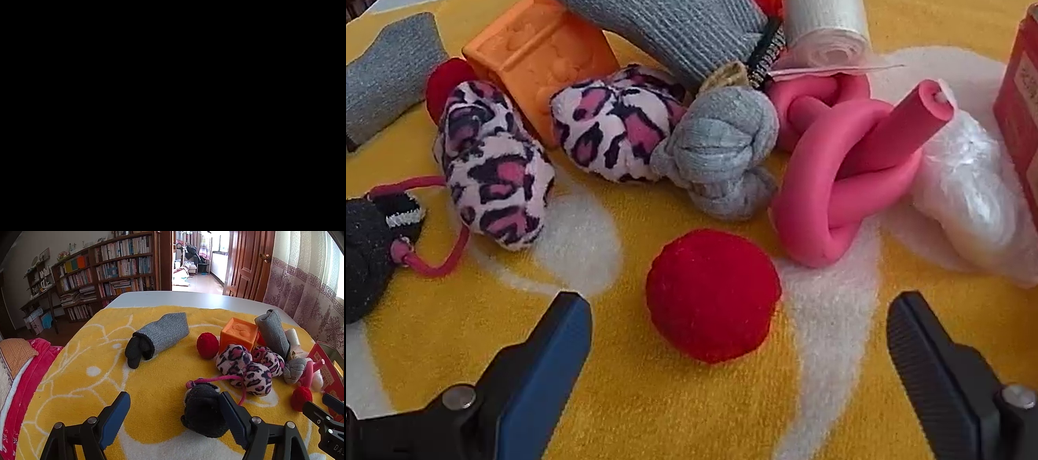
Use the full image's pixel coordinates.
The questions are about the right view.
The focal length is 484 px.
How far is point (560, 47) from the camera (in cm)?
20.8
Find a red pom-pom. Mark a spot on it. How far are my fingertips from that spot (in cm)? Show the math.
Where the fingertips would meet: at (741, 305), depth ≈ 12.9 cm
Red pom-pom: at (715, 293), depth ≈ 13.1 cm
Ahead = object depth - fingertip depth = 13.1 - 12.9 = 0.2 cm
Right of the fingertips ≈ -0.7 cm
Down from the fingertips ≈ -0.2 cm
Total distance = sqrt(ahead^2 + right^2 + down^2) = sqrt(0.2^2 + (-0.7)^2 + (-0.2)^2) = 0.8 cm
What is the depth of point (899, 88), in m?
0.240
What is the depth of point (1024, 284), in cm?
15.0
